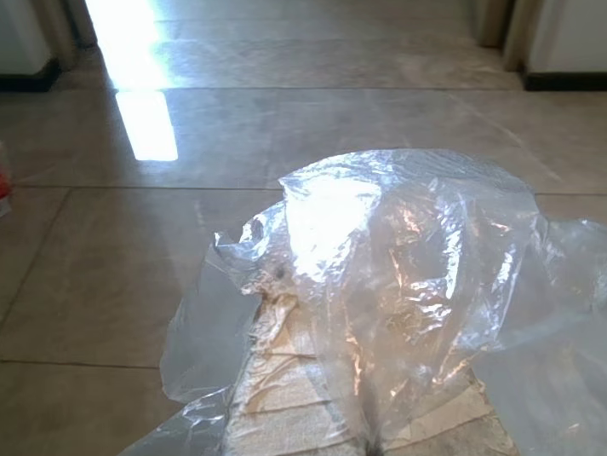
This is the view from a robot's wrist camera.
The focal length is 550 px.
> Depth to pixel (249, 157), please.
roughly 118.7 cm
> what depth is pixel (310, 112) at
roughly 129.8 cm
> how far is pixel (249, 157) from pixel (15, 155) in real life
roughly 53.1 cm
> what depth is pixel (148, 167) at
roughly 117.4 cm
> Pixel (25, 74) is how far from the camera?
roughly 137.5 cm
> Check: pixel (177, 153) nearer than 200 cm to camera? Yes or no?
yes
